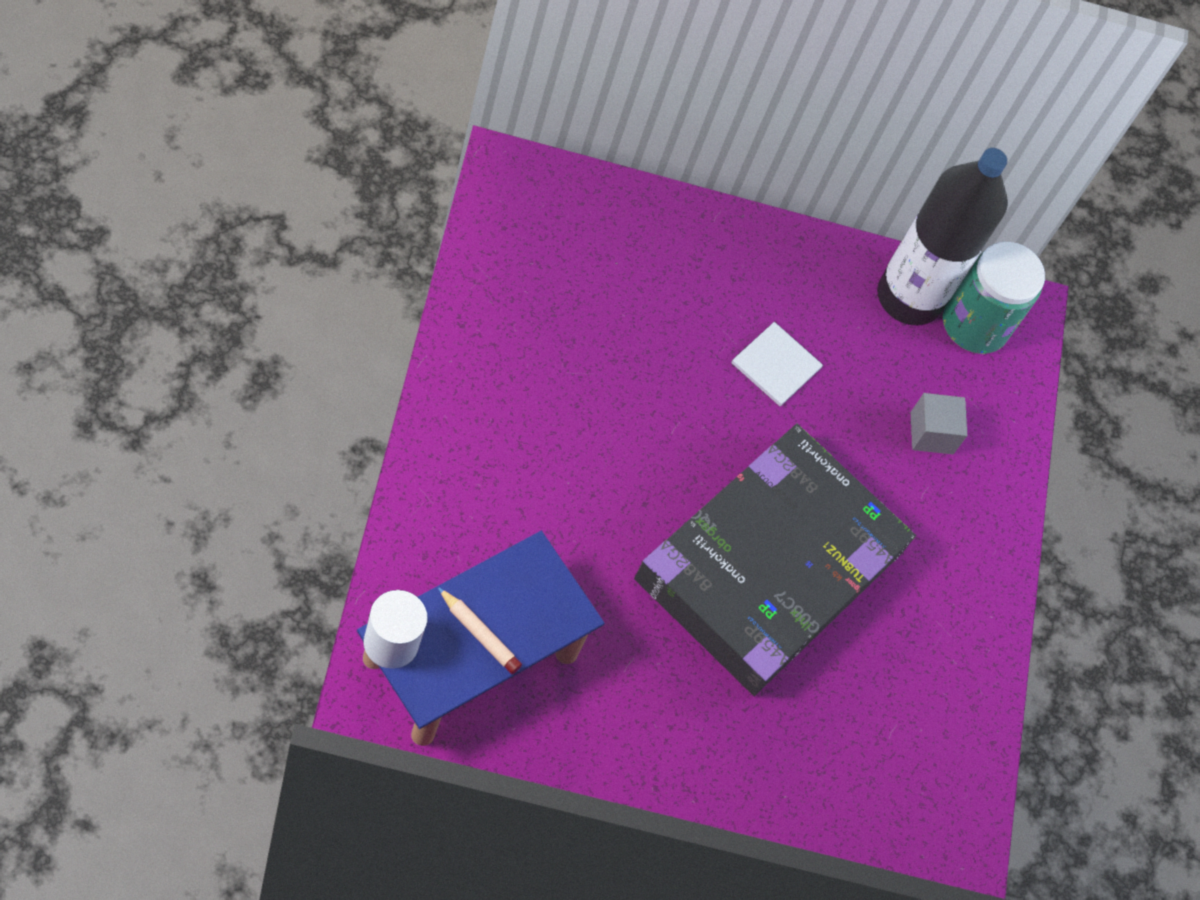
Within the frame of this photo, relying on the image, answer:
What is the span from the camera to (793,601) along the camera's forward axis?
2.519 meters

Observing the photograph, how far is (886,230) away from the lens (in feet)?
10.166

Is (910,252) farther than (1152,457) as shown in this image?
No

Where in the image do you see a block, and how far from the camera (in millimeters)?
(938, 423), 2663 millimeters

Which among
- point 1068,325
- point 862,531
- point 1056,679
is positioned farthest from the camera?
point 1068,325

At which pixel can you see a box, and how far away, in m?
(774, 558), 2.539 m

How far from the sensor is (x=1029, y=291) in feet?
8.757

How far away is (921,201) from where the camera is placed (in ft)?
9.923

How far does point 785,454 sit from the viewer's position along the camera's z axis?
260.2 cm

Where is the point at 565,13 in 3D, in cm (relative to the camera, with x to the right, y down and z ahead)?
(-4.4, -55.5, 281.9)

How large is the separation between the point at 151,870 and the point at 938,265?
1451mm

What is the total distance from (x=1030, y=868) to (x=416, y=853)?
1.506m

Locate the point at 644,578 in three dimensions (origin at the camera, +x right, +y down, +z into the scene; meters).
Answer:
(0.051, 0.147, 2.531)

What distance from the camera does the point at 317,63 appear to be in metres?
3.886

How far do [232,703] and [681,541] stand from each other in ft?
3.535

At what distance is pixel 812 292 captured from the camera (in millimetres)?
2775

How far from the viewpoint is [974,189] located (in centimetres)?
255.1

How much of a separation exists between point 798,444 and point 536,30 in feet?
2.194
